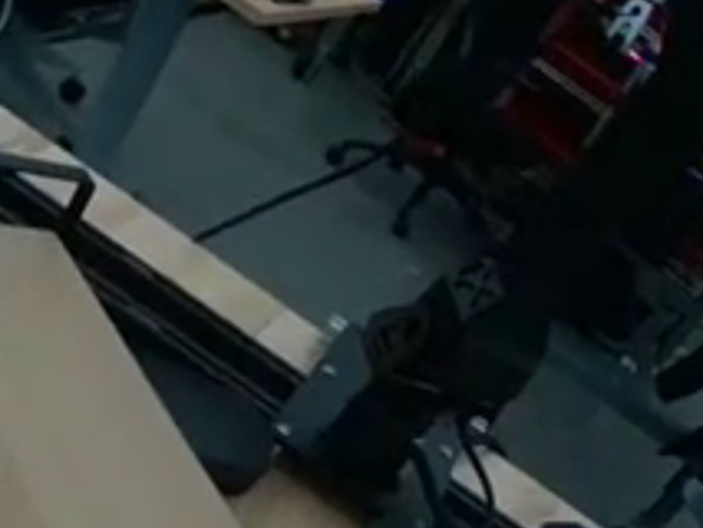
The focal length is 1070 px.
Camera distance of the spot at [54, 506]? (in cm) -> 34.8 cm
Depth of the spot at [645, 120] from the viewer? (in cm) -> 57.8 cm
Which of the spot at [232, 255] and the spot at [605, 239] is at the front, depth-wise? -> The spot at [605, 239]
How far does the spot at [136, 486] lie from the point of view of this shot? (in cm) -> 37.8 cm
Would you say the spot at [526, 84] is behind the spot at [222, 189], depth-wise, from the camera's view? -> Yes
